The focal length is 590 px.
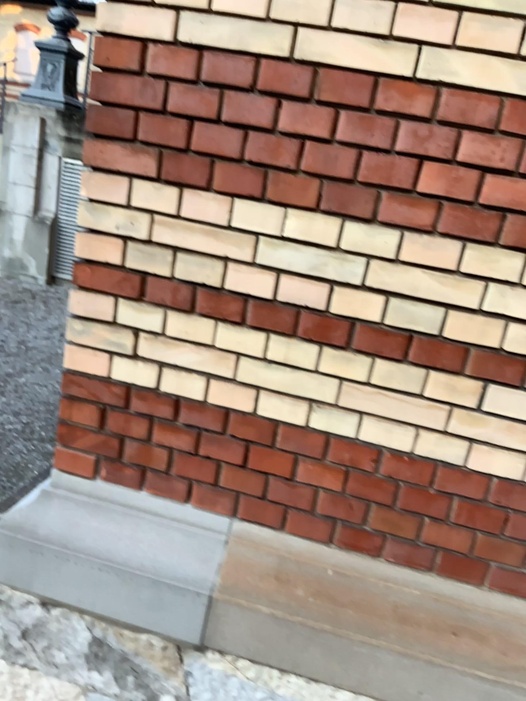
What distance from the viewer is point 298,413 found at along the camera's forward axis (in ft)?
4.55

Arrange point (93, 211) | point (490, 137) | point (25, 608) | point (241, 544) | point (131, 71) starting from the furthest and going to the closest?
point (25, 608), point (241, 544), point (93, 211), point (131, 71), point (490, 137)

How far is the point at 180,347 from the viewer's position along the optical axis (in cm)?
141

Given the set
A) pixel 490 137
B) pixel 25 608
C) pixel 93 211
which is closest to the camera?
pixel 490 137

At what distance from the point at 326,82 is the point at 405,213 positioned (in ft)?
1.03

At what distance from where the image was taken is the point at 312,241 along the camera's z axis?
1.28 meters

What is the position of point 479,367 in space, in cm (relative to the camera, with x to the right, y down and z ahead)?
(47, 5, 128)

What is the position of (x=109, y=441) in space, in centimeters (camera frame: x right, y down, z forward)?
(-39, 25, 152)

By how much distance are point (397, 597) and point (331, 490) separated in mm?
303

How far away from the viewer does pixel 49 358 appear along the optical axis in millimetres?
4816

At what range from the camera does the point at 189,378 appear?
1.42 m

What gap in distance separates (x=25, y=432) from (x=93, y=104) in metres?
2.78

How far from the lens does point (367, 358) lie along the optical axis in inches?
52.0

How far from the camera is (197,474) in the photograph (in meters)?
1.48

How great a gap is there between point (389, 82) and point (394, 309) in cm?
46

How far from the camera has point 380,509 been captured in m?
1.40

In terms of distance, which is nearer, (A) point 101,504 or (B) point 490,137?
(B) point 490,137

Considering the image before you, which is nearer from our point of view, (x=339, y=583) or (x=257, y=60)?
(x=257, y=60)

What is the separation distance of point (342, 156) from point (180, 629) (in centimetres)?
120

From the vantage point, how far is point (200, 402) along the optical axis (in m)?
1.43

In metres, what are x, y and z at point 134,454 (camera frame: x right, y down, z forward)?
(-0.33, 0.29, 1.51)

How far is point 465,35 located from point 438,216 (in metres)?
0.34

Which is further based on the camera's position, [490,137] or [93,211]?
[93,211]
